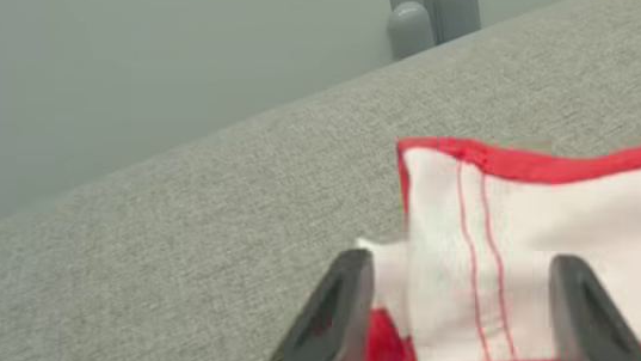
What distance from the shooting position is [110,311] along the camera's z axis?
15.9 centimetres

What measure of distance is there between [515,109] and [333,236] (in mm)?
75

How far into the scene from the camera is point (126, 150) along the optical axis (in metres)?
0.49

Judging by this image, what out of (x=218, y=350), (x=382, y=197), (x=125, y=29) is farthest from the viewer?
(x=125, y=29)

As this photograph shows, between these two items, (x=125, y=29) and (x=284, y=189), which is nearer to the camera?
(x=284, y=189)

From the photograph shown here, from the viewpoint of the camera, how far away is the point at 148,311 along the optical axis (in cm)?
15.4

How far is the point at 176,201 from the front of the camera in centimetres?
19.3

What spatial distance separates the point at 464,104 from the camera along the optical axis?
0.19 metres

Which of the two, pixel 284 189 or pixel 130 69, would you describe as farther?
pixel 130 69

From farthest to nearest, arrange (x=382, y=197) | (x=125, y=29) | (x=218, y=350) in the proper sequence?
(x=125, y=29), (x=382, y=197), (x=218, y=350)

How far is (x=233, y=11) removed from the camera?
0.46m

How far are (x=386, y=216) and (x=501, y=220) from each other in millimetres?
32

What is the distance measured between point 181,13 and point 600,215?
1.235 feet

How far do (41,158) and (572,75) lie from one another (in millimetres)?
406

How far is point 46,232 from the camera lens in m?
0.20

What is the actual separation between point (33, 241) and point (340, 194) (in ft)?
0.32

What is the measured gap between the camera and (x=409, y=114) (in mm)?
197

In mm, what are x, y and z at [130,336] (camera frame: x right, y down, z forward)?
(-46, 38, 149)

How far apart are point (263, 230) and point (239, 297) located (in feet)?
0.08

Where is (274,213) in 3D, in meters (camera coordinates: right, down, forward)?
(-0.013, 0.010, 0.174)

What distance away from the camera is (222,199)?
0.610 feet

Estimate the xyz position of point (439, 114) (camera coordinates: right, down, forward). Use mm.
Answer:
(39, -22, 193)

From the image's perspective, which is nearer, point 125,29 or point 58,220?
point 58,220
